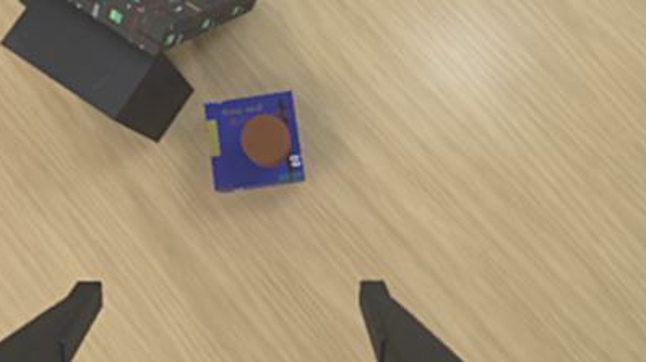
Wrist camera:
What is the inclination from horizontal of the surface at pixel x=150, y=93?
90°.
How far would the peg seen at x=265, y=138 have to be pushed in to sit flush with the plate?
3.7 cm.
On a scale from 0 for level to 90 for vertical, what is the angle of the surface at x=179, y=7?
55°.
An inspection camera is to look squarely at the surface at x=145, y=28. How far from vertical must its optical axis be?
35°.
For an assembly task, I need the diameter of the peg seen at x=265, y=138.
3.4 cm.
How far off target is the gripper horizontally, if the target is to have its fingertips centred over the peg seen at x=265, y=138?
7.6 cm.
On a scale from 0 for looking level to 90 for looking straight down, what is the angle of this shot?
86°.
